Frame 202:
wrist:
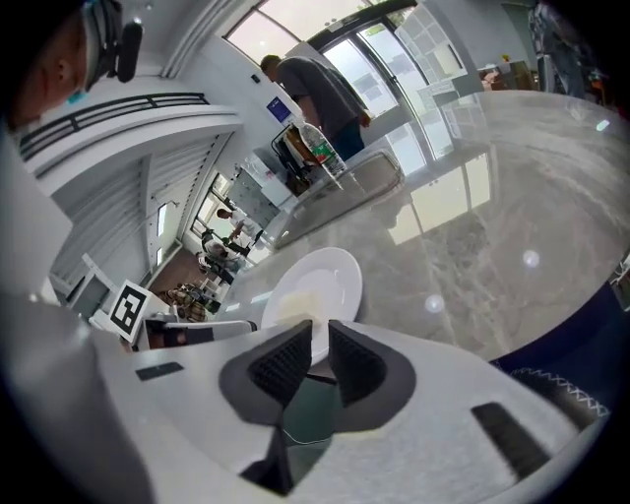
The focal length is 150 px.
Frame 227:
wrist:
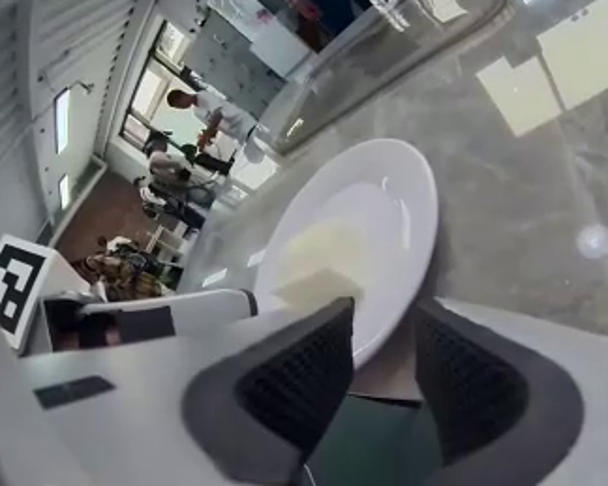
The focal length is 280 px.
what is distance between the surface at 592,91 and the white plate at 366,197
0.139 m
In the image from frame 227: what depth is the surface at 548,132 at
0.084 m
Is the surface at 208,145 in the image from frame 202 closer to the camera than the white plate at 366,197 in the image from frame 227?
no
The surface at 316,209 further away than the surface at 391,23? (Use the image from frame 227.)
no
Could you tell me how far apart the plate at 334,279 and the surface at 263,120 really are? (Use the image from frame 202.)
3.557 m
